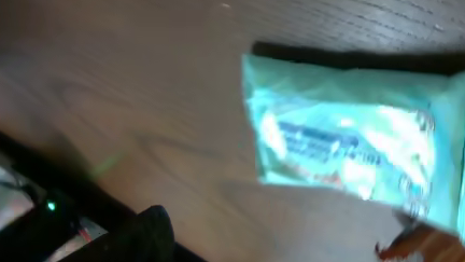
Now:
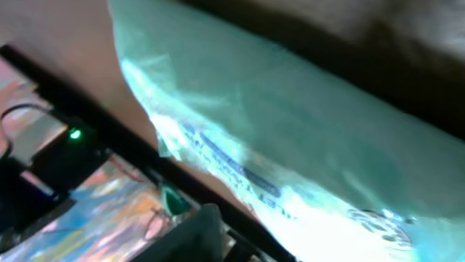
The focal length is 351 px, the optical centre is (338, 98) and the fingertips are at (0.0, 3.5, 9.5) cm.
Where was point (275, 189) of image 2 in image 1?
[354, 138]
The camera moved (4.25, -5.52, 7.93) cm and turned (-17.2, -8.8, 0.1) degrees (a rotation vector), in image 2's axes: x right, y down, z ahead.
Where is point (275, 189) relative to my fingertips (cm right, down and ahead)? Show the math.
Match in image 1: (354, 138)
Lens distortion: small
Without the rotation = (354, 138) rotated by (17.2, 8.8, -0.1) degrees = (410, 31)
Disparity in y = 31 − 189 = -158 px
Pixels from centre = 31 − 98 = -67 px
Depth = (focal length × move down − pixels from centre × move ahead) ÷ disparity = (351 × (-5.52) − (-67) × 7.93) ÷ (-158) = (-1937.52 − (-531.31)) ÷ (-158) = -1406.21 ÷ (-158) = 8.9 cm
Right of the camera = (x − centre x) × depth ÷ focal length = (275 − 338) × 8.9 ÷ 351 = -1.6 cm
Down from the camera = (y − centre y) × depth ÷ focal length = (189 − 98) × 8.9 ÷ 351 = 2.3 cm
Offset = (right, down, depth) − fingertips = (-1.6, 2.3, 8.9) − (0.0, 3.5, 9.5) = (-1.6, -1.2, -0.6) cm
Between the fingers? maybe
